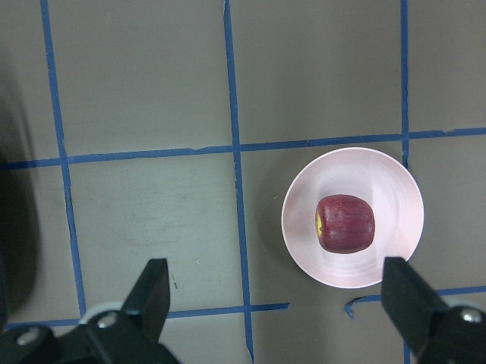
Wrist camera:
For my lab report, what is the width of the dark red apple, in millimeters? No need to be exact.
It measures about 71 millimeters.

